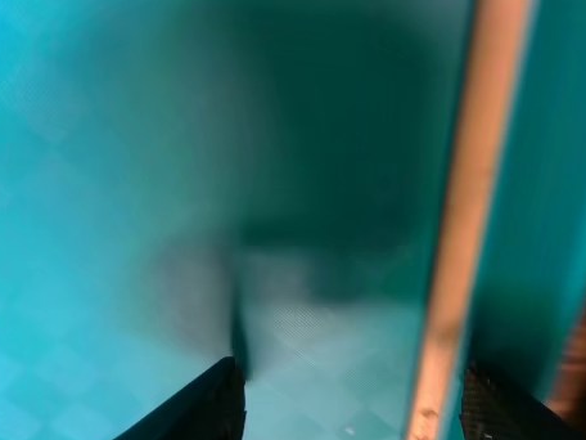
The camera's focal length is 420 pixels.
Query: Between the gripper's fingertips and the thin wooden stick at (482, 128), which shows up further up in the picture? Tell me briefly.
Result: The thin wooden stick at (482, 128) is further up in the picture.
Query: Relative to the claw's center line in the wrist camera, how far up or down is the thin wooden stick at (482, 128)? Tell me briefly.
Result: Roughly 56 mm up.
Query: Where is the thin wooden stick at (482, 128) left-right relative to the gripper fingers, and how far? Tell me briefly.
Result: Should be 24 mm right.
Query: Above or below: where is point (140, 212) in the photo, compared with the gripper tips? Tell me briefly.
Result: Point (140, 212) appears above the gripper tips in the photo.
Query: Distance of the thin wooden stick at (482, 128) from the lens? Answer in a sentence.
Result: Its depth is about 76 mm.
